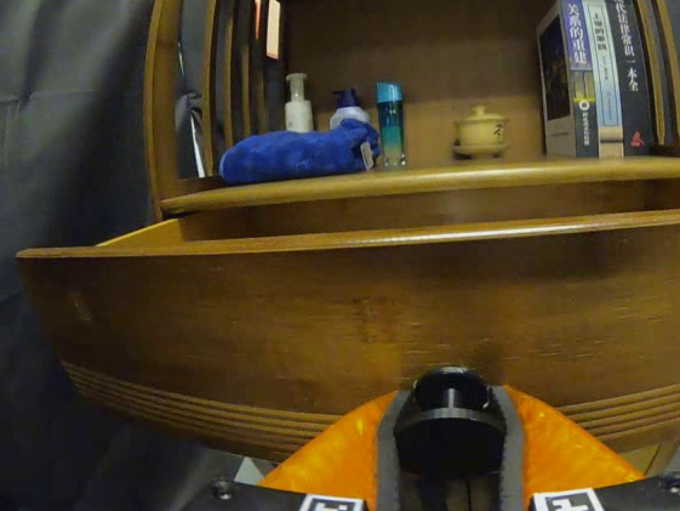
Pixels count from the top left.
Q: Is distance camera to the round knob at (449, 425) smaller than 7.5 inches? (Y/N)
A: Y
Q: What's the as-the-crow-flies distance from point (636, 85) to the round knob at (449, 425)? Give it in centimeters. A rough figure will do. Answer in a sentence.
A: The 3D distance between point (636, 85) and the round knob at (449, 425) comes to 52 centimeters.
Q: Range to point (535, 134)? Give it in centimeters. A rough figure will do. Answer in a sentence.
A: The distance from the camera to point (535, 134) is 59 centimeters.
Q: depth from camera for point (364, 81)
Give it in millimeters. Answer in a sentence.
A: The depth of point (364, 81) is 655 millimeters.
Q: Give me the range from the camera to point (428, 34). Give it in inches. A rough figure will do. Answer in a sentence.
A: From the viewpoint of this photo, point (428, 34) is 23 inches away.
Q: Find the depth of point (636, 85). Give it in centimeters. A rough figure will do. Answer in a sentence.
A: Point (636, 85) sits 35 centimeters from the camera.
